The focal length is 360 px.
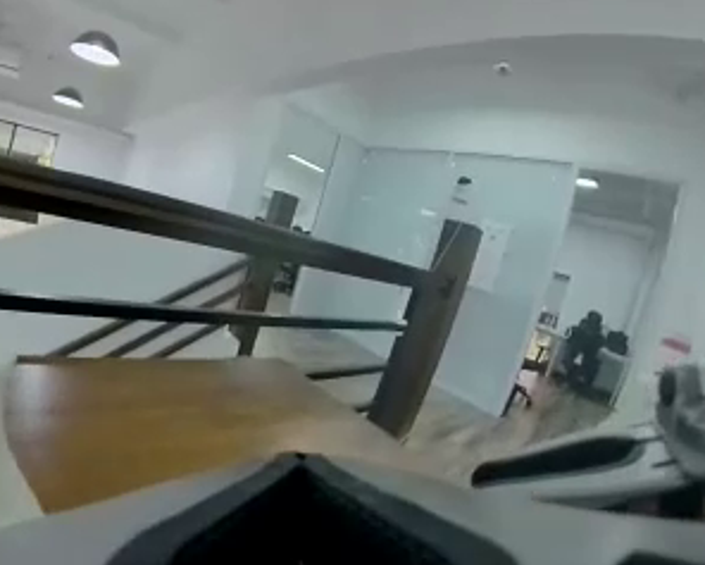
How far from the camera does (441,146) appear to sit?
3.737 meters

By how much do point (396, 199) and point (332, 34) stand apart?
210.5 cm

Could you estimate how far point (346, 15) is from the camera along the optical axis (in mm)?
2132

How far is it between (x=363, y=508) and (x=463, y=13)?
2.200 metres

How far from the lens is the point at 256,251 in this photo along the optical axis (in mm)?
786

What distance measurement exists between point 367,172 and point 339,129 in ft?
2.112

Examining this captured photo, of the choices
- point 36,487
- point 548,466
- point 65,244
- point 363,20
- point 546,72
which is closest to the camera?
point 548,466

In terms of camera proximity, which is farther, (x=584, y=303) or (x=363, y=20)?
(x=584, y=303)

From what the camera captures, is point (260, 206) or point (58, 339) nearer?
point (58, 339)

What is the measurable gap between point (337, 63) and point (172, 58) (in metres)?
3.210

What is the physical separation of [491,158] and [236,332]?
9.583ft

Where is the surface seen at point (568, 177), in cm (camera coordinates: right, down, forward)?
(196.0, -92.5, 303.1)

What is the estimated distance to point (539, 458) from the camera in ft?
0.644

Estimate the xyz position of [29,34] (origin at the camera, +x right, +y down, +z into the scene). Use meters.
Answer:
(-4.161, -3.409, 3.033)

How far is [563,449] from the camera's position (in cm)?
19.5

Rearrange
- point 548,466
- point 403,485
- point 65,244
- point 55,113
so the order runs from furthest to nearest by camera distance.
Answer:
point 55,113 > point 65,244 > point 548,466 > point 403,485

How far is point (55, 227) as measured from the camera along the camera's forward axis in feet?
4.799

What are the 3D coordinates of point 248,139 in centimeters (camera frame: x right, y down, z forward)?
(-92.9, -133.5, 308.8)

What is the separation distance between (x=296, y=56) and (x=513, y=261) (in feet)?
8.426

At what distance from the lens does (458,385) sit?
350.7 centimetres

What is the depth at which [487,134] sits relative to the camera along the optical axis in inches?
135.48

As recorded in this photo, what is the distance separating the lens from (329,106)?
3.757 m
